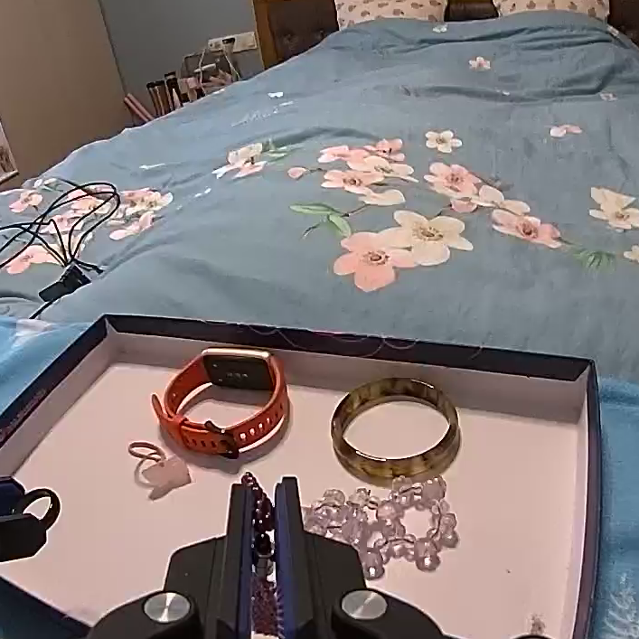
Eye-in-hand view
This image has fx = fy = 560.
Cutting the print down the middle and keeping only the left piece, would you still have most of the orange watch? yes
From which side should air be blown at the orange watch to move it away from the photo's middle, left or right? right
